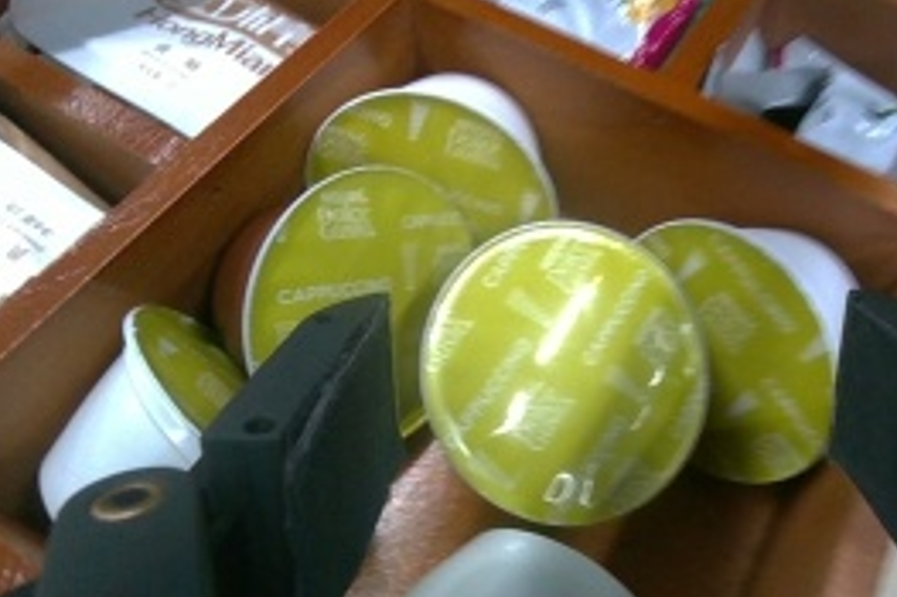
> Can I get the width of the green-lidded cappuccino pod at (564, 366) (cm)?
around 5.2 cm
